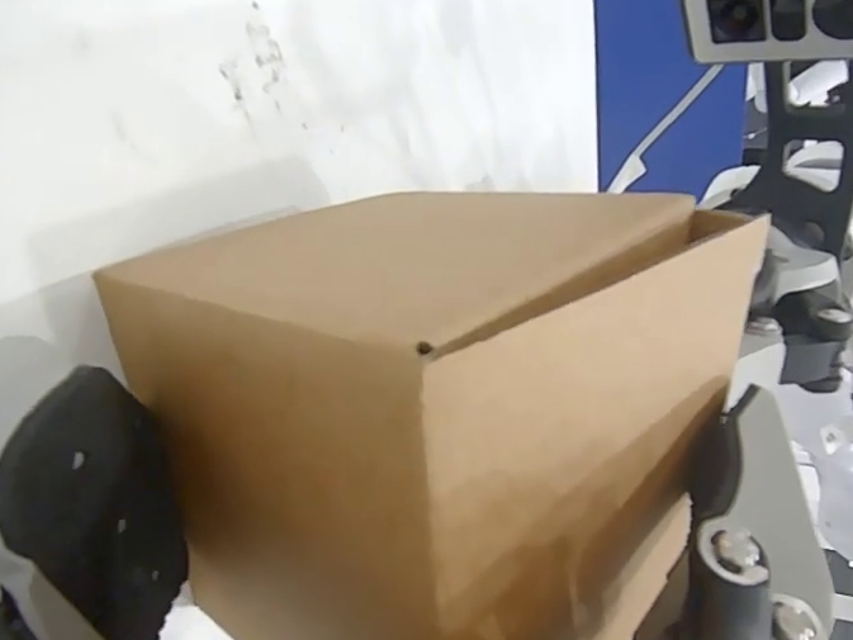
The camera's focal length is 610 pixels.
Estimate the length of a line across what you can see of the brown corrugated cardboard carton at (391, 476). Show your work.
Physical size ≈ 10.5 cm
Opposite edges: (187, 529), (726, 390)
Size in the image = √((726 − 187)² + (529 − 390)²) = 557 px
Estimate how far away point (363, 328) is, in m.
0.072
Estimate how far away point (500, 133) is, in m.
0.301
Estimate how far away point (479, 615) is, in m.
0.083
